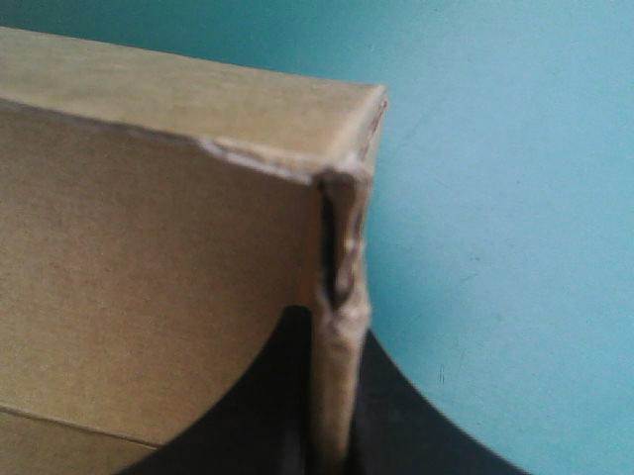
The spot at pixel x=412, y=442 to the spot at pixel x=390, y=220, how far? Answer in cm. Answer in a sentence.
The direct distance between the spot at pixel x=412, y=442 and the spot at pixel x=390, y=220 works out to 15.7 cm.
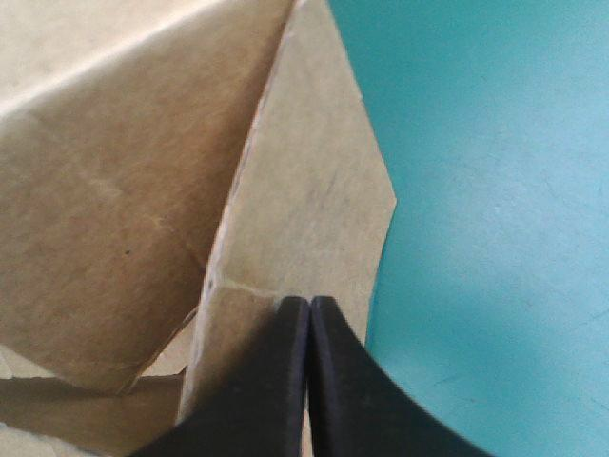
The spot at pixel x=272, y=423 to the spot at pixel x=368, y=34, how far? Answer in cm. Answer in a sentence.
The direct distance between the spot at pixel x=272, y=423 and the spot at pixel x=368, y=34 works out to 25.9 cm.
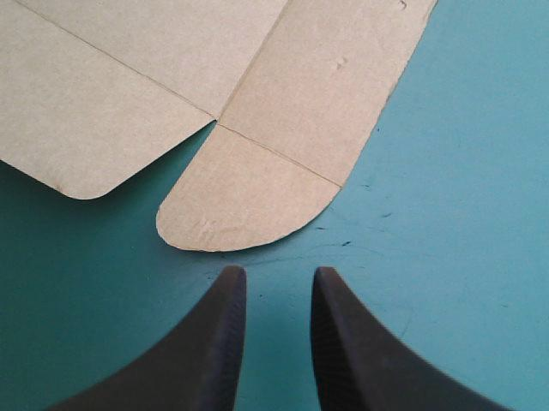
The spot at pixel x=323, y=60 to the spot at pixel x=36, y=246, how far? Answer in cm. Answer in a sentence.
The direct distance between the spot at pixel x=323, y=60 and the spot at pixel x=36, y=246 works out to 12.2 cm.
